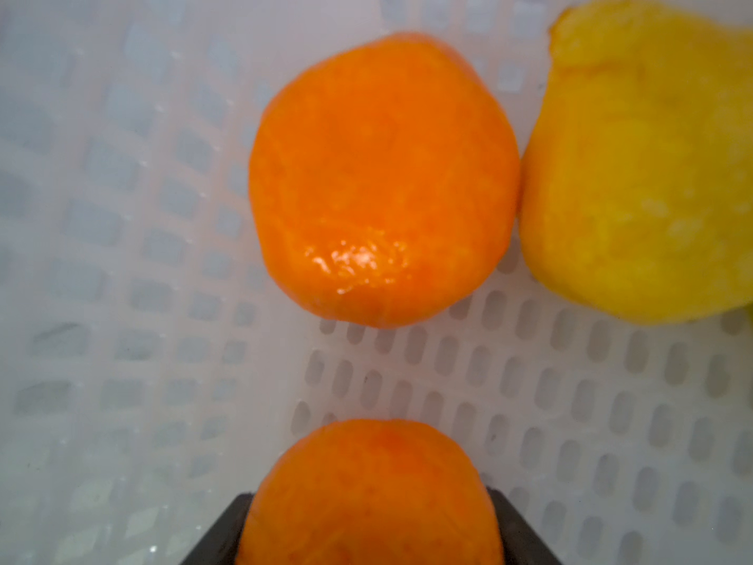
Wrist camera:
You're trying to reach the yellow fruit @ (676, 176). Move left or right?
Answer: Right, no doubt.
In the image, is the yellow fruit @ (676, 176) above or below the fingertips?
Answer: The yellow fruit @ (676, 176) appears above the fingertips in the image.
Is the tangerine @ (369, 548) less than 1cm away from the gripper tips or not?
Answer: no
